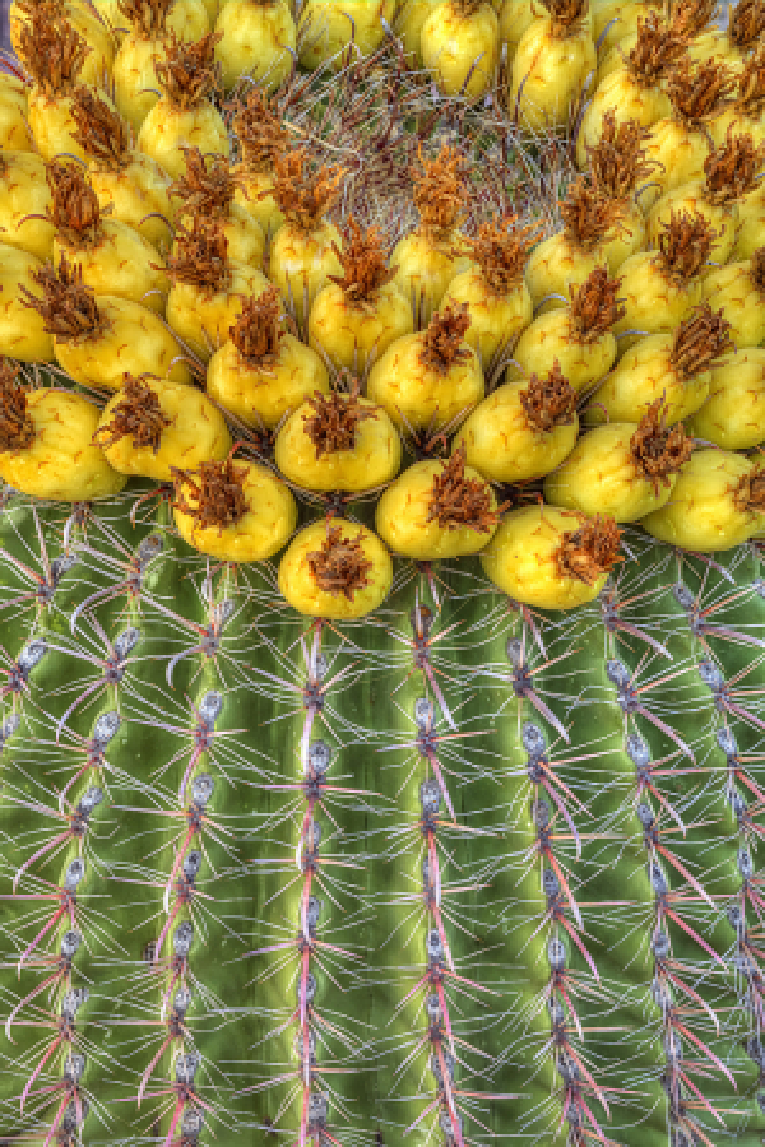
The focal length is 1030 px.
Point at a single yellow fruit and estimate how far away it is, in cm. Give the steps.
Position in the image: (552, 556)
Edges: (483, 562), (618, 551)
Size in the image = sqrt((618 - 483)^2 + (562 - 551)^2) = 135 px
Real size ≈ 3.5 cm
Distance from the camera = focal length * real size / size in the image = 1030 * 3.5 / 135 = 26.7 cm
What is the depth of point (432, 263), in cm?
30.0
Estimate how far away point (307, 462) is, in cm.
26.8
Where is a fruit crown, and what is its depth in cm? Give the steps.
Position in the image: (659, 447)
Edges: (659, 398), (659, 490)
Size in the image = 490 - 398 = 92 px
Real size ≈ 2.4 cm
Distance from the camera = focal length * real size / size in the image = 1030 * 2.4 / 92 = 26.9 cm
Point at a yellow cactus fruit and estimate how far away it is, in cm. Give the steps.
Position in the image: (432, 235)
Edges: (419, 327), (447, 149)
Size in the image = sqrt((447 - 419)^2 + (327 - 149)^2) = 180 px
Real size ≈ 5.2 cm
Distance from the camera = focal length * real size / size in the image = 1030 * 5.2 / 180 = 29.8 cm
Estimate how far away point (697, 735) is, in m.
0.290
